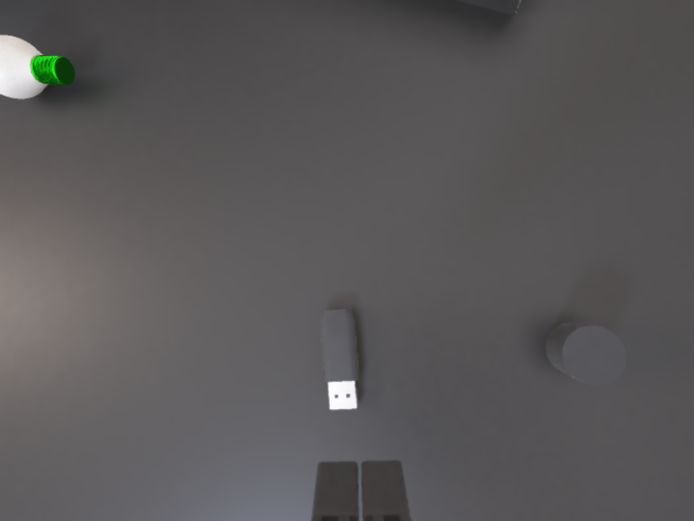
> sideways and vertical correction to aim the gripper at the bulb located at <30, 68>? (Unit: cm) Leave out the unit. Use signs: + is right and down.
-16.4, -12.6
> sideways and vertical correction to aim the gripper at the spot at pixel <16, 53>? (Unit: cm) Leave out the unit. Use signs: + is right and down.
-16.9, -13.3
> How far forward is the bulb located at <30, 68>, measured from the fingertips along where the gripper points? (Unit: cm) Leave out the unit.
13.2
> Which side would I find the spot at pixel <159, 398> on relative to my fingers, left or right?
left
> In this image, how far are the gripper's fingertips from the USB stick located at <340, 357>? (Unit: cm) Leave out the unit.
7.6
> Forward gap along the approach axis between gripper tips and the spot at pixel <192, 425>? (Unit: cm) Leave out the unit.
8.4
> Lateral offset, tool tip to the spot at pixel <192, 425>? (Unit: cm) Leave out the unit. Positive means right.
-7.9
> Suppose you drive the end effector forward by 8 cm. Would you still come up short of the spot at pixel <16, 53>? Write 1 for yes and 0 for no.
1
